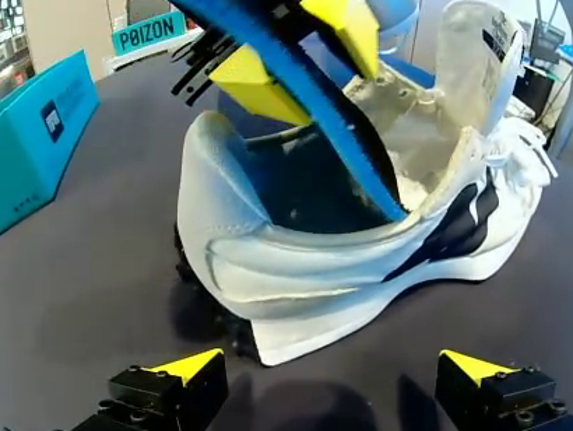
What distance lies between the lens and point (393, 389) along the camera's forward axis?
134mm

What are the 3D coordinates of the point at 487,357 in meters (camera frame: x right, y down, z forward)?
(0.121, 0.086, 0.135)

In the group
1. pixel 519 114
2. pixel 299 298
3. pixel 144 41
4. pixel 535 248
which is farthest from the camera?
pixel 519 114

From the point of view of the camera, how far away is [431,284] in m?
0.178

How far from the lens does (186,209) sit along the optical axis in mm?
109

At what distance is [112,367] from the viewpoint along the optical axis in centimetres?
15.5

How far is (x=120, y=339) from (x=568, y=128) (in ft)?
2.908

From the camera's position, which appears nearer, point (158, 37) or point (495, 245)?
point (495, 245)

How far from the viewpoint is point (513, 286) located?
166 millimetres

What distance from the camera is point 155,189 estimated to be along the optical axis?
0.278m

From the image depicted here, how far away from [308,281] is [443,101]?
0.137m

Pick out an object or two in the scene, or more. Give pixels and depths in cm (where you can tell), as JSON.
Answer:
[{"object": "insole", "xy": [324, 111]}, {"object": "shoe", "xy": [350, 252], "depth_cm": 10.7}]

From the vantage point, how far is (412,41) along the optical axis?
2.041 meters

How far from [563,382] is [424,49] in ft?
8.927

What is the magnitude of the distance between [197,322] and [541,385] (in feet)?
0.597

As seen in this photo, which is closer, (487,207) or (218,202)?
(218,202)

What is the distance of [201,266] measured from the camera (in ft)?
0.383

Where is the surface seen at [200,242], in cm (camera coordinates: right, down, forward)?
(-3.3, 1.0, 11.0)
